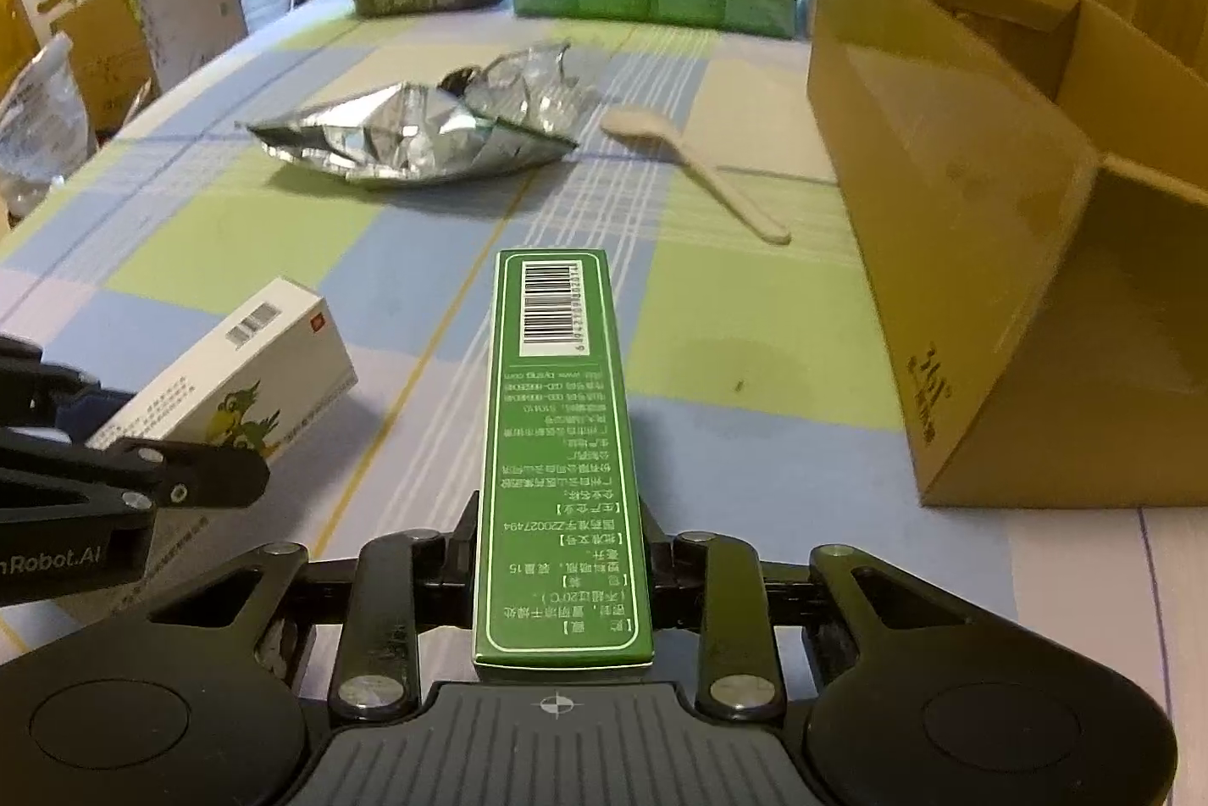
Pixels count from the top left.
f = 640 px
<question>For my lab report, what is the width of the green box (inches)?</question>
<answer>1.0 in</answer>
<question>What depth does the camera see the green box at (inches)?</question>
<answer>4.4 in</answer>
